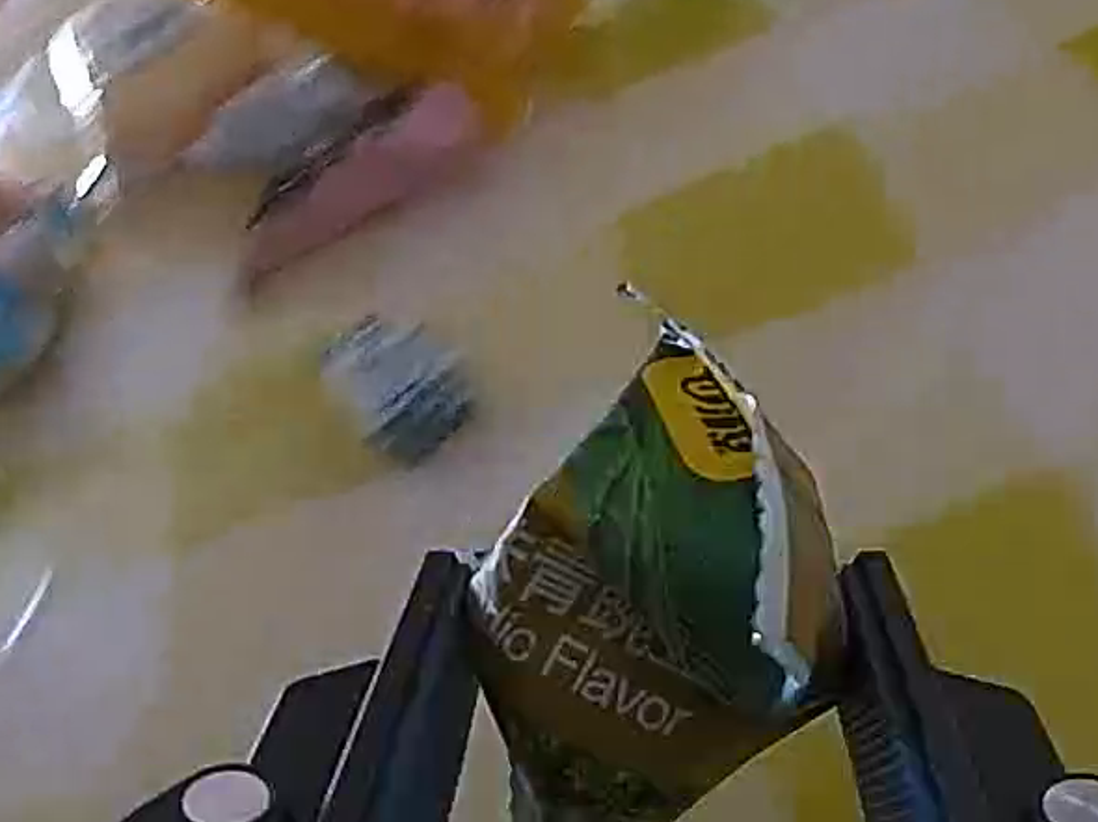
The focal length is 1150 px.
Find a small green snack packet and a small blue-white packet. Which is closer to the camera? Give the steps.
Small green snack packet: at (669, 577), depth ≈ 10.0 cm
Small blue-white packet: at (399, 391), depth ≈ 22.4 cm
Compare the depths: 10.0 < 22.4
Answer: small green snack packet
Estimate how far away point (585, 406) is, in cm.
22.0
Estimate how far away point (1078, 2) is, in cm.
26.5
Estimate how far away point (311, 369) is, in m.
0.260
